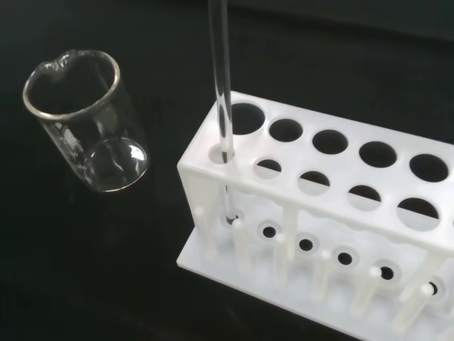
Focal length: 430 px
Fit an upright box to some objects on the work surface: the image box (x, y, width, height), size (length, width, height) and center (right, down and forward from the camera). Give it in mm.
1. clear glass beaker: [23, 50, 125, 142], [69, 64, 97], [-105, -35, 343] mm

